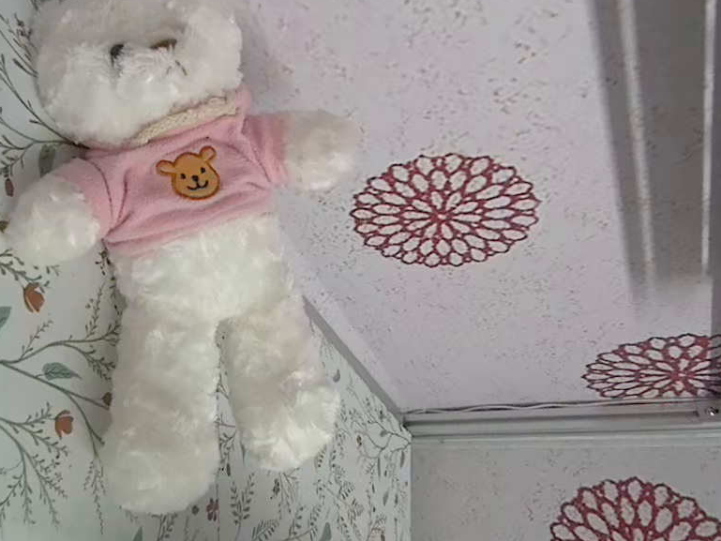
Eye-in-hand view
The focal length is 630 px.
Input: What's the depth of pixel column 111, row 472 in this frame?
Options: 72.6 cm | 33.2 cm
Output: 33.2 cm
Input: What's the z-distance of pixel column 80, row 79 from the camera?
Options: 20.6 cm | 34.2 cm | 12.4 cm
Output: 34.2 cm
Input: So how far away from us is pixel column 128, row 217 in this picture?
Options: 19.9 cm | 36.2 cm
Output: 36.2 cm
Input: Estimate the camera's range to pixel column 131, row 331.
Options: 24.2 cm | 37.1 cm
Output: 37.1 cm
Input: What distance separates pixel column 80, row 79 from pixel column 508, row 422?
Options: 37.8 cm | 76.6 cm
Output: 76.6 cm
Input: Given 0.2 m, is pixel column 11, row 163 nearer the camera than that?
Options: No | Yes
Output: No
